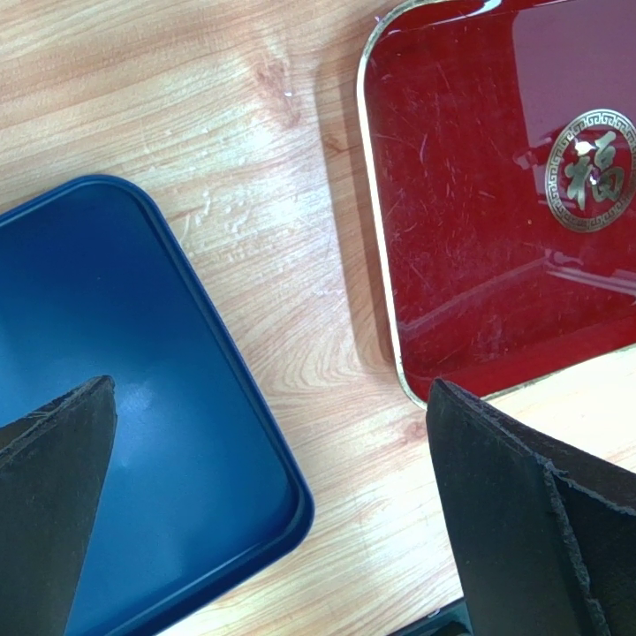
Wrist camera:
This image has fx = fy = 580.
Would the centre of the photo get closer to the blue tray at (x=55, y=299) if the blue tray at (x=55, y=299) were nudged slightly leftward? no
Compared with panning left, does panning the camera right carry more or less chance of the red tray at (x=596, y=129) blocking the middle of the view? more
